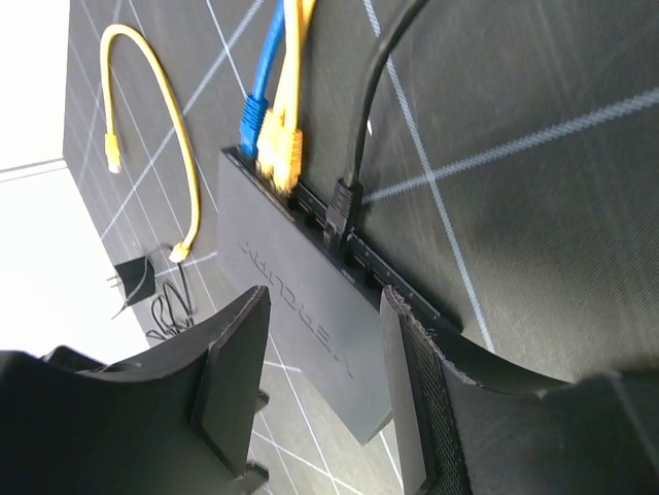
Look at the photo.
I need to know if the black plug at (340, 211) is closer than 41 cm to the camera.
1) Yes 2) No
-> 1
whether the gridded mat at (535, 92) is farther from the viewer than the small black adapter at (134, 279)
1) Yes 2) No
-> 2
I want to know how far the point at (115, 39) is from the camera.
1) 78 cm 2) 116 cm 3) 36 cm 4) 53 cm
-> 3
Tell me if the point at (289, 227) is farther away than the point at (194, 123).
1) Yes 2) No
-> 2
